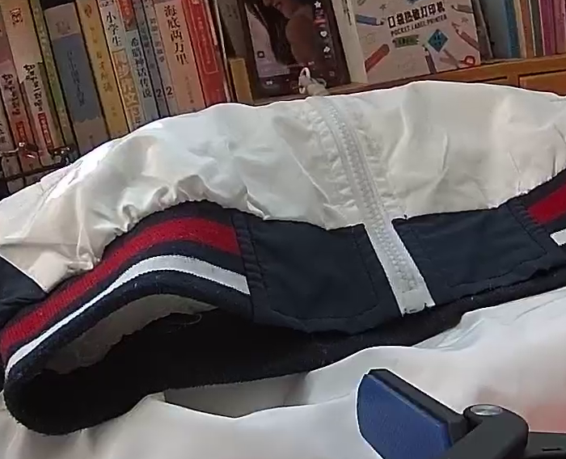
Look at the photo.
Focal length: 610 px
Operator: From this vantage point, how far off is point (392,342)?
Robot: 22.6 centimeters
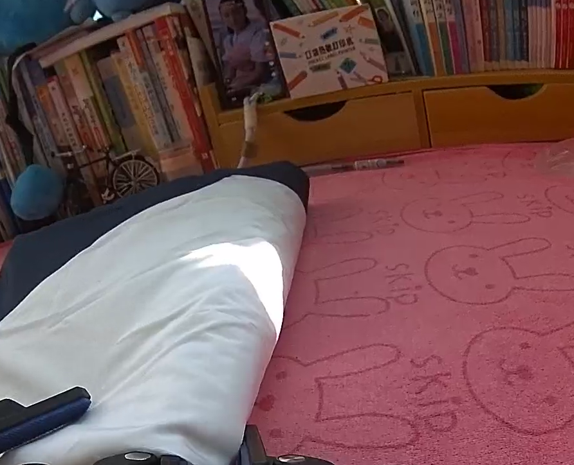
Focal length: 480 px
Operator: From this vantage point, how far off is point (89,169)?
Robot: 63.5 centimeters
